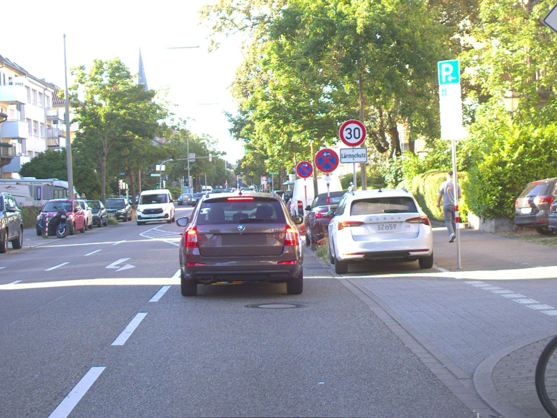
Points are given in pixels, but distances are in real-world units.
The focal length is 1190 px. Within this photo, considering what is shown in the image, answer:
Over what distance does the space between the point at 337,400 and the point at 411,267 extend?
13.8 meters

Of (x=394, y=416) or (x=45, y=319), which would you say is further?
(x=45, y=319)

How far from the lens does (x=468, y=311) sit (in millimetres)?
14395

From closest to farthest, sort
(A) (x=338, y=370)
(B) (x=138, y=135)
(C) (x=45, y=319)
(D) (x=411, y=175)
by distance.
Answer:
1. (A) (x=338, y=370)
2. (C) (x=45, y=319)
3. (D) (x=411, y=175)
4. (B) (x=138, y=135)

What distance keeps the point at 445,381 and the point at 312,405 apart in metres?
1.52

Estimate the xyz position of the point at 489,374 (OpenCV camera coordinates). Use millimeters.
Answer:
(1719, 1335, 9711)

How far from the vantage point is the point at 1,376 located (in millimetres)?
9884

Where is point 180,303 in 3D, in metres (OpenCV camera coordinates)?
(-1.31, 1.25, 15.91)

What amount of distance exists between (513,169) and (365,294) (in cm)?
1617

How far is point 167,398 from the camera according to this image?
28.8 ft

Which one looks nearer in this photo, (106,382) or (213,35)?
(106,382)

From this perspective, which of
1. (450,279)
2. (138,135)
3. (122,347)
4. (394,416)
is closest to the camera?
(394,416)

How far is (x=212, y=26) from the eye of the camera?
50926mm

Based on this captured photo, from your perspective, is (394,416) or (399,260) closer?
(394,416)

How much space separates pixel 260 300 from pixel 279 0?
3206 cm

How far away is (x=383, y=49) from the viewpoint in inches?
990

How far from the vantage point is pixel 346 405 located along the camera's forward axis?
8540mm

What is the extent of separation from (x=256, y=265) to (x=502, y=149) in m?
18.5

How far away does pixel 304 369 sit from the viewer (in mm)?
10170

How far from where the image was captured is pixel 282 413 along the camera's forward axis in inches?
322

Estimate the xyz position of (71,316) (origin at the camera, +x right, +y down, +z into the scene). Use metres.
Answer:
(-2.54, 1.30, 14.62)

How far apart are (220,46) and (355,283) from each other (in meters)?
33.2

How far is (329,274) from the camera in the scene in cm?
2126
